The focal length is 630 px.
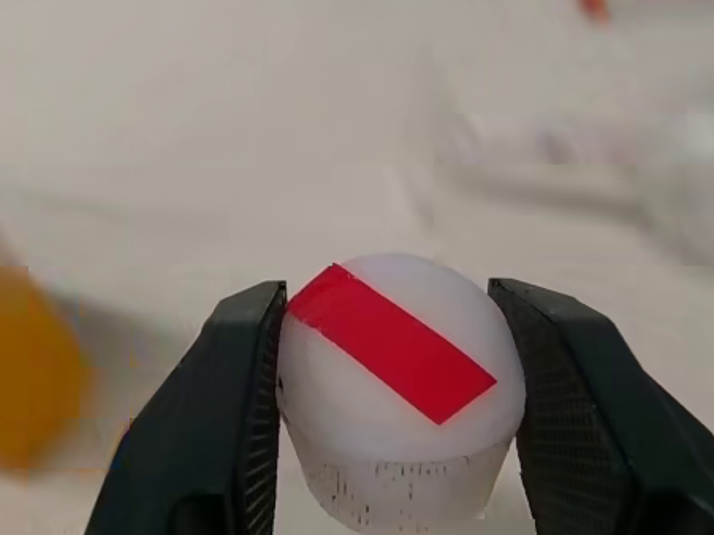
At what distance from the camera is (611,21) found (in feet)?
1.34

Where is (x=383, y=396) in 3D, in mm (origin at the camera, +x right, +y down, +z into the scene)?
(3, 16, 79)

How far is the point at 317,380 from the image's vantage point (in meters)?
0.08

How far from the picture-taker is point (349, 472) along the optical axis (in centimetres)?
8.2

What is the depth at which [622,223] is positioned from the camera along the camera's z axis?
256 mm

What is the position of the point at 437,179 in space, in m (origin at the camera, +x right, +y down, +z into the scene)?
(0.038, -0.041, 0.292)

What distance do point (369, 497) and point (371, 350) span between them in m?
0.02

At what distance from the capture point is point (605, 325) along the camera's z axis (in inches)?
3.06

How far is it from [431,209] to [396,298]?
194mm

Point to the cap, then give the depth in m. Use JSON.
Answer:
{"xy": [399, 391], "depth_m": 0.079}

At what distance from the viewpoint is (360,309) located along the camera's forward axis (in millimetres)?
86

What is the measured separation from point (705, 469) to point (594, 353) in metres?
0.01

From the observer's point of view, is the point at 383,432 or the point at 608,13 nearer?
the point at 383,432

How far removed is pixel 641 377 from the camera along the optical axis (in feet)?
0.23

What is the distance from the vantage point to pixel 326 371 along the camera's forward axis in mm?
82

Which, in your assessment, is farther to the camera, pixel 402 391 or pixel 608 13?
pixel 608 13

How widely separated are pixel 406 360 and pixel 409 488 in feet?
0.05

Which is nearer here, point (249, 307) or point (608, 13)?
point (249, 307)
